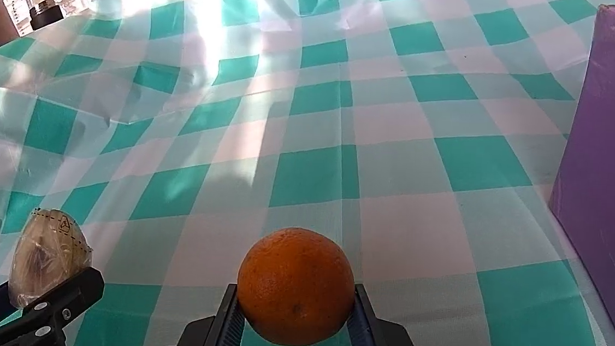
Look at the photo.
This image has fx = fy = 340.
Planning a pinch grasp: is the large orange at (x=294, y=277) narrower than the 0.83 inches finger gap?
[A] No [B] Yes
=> A
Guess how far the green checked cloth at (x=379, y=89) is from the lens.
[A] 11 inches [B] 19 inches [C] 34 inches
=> A
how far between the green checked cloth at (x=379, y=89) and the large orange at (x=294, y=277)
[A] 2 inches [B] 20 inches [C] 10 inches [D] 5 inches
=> C
